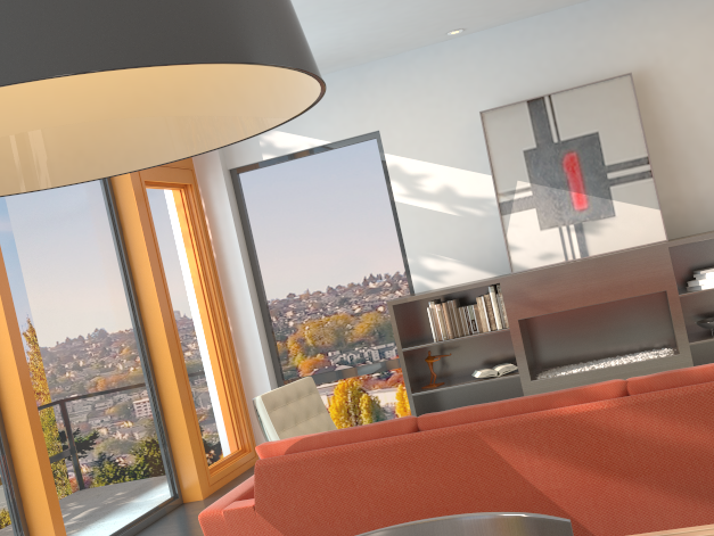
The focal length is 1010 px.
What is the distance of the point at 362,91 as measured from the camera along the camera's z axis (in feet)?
28.2

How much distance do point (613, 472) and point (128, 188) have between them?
5.04 m

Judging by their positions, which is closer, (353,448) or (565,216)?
(353,448)

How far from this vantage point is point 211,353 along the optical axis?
8.57m

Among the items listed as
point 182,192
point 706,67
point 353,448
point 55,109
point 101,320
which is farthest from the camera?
point 182,192

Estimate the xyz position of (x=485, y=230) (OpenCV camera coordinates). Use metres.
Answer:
(1.07, -0.31, 8.40)

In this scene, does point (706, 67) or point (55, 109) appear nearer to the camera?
point (55, 109)

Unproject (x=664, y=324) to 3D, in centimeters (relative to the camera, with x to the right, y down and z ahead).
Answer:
(226, 42, 744)

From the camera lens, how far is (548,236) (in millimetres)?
7950

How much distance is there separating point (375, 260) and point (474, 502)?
5.16 m

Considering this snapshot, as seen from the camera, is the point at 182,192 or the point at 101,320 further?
the point at 182,192

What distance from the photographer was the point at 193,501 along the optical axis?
761 centimetres

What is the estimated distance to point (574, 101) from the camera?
8029 millimetres

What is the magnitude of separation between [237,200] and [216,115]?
7.79 meters

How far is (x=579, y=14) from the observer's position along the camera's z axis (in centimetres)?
814

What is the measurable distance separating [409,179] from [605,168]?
5.31 feet

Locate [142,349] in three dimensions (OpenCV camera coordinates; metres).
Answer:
(-1.62, 0.62, 7.59)

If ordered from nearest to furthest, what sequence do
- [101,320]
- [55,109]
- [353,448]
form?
1. [55,109]
2. [353,448]
3. [101,320]

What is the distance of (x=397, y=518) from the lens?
12.2 feet

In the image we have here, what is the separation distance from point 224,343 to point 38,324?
8.29 ft

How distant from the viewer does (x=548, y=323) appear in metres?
7.65

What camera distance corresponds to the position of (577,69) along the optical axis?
26.8 feet

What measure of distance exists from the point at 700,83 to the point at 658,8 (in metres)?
0.67
